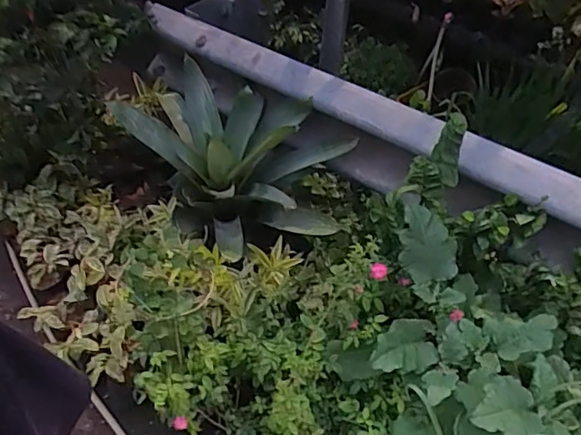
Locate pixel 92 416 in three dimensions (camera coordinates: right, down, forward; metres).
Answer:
(-0.556, 0.560, 1.538)

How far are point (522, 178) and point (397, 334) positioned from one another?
48.3 cm

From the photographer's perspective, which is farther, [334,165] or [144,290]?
[334,165]

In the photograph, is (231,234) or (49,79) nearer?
(231,234)

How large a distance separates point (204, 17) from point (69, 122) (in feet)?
1.815

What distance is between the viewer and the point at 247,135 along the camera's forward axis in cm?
175.5

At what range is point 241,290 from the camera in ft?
4.984

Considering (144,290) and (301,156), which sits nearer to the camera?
(144,290)

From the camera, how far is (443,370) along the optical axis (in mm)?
1256

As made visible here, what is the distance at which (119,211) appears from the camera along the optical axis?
1777 mm

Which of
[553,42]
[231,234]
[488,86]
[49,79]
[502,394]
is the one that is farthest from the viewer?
[488,86]

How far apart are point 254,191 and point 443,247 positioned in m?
0.530

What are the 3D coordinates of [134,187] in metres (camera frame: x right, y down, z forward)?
(-0.527, -0.103, 1.846)

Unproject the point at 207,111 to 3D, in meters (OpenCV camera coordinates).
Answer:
(-0.264, -0.337, 1.738)

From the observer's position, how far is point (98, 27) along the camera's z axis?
1.542m

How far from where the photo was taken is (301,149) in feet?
5.309

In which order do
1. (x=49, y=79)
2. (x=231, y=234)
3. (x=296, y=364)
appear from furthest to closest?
(x=49, y=79) > (x=231, y=234) > (x=296, y=364)

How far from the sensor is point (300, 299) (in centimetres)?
151.5

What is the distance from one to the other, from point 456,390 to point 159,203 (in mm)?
1053

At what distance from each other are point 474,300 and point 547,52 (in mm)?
1414

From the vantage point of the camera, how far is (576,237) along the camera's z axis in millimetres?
1299

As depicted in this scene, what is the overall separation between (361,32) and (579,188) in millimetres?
1741

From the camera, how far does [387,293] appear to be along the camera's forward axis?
4.613 ft
